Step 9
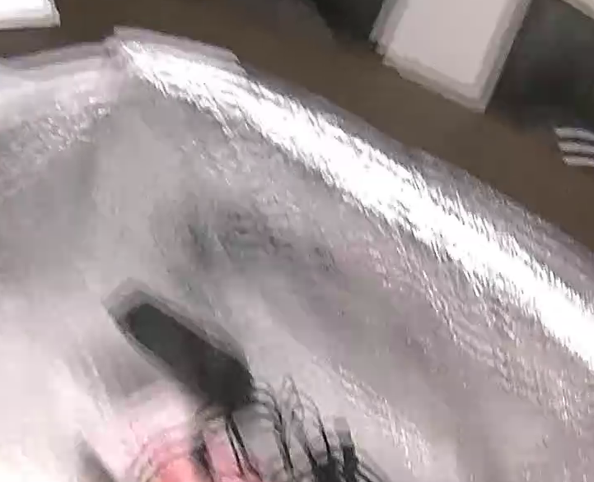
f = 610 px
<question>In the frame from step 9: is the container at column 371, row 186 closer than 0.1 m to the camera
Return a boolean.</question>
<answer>False</answer>
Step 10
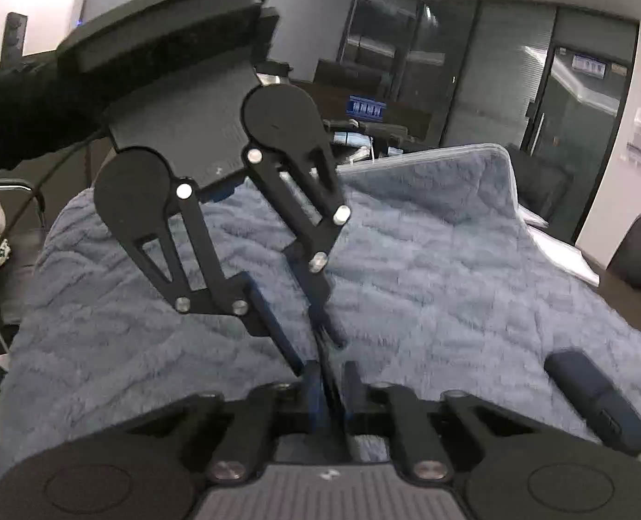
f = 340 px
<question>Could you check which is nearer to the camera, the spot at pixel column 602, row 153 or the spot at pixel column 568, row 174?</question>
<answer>spot at pixel column 568, row 174</answer>
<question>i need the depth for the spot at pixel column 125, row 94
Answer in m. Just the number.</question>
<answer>0.123</answer>
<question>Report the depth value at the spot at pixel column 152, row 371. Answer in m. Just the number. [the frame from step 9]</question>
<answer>0.290</answer>
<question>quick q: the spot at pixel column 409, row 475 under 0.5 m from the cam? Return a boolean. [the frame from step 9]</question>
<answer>True</answer>
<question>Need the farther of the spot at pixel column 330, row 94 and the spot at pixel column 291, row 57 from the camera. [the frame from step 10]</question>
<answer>spot at pixel column 291, row 57</answer>
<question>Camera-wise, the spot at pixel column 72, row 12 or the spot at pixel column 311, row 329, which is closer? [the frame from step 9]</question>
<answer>spot at pixel column 311, row 329</answer>
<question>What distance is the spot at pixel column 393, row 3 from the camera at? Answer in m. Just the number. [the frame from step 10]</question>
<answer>3.424</answer>
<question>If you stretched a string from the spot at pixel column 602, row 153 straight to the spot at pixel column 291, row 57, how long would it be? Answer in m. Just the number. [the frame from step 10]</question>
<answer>3.268</answer>
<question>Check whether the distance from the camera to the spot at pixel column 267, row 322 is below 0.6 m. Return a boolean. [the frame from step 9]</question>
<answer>True</answer>
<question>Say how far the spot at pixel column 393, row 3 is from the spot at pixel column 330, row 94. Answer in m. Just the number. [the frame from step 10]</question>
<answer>2.741</answer>
